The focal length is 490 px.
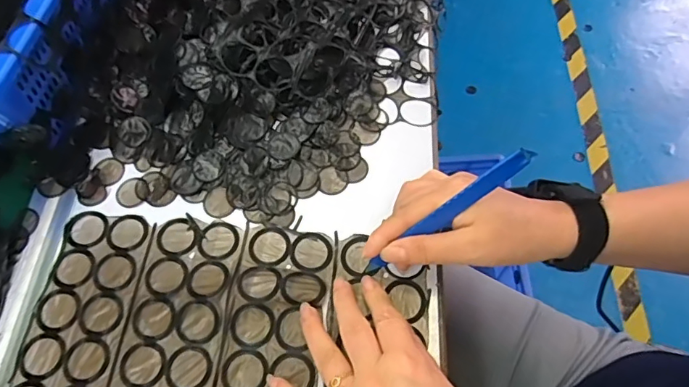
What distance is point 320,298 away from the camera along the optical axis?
36.7cm

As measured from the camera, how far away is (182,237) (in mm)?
396

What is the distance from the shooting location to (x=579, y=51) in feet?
4.572

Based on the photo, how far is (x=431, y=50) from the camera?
1.573ft

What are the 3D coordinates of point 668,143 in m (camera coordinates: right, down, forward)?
(0.815, -0.127, 1.243)

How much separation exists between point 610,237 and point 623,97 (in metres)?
1.161

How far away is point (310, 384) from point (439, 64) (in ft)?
3.861

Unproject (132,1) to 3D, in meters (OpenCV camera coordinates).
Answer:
(-0.208, -0.188, 0.483)

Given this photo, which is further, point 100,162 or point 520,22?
point 520,22

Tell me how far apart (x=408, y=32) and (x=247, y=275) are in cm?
28.1

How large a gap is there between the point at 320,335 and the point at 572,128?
1.156 meters

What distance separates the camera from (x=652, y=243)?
336 mm

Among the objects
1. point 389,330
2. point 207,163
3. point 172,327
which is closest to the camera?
point 389,330

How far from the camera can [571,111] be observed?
1.311 metres

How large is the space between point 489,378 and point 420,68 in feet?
0.990

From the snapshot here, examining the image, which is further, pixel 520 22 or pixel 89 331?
pixel 520 22

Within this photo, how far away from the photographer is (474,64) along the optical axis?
138.7cm

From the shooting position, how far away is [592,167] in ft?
4.032

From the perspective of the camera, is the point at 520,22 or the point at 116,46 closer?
the point at 116,46

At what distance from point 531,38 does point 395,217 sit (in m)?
1.299

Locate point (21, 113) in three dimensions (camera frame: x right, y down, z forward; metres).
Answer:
(-0.252, -0.062, 0.384)

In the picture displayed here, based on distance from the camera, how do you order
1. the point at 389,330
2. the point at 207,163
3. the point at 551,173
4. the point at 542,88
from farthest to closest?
the point at 542,88
the point at 551,173
the point at 207,163
the point at 389,330

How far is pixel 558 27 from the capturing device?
4.757 feet
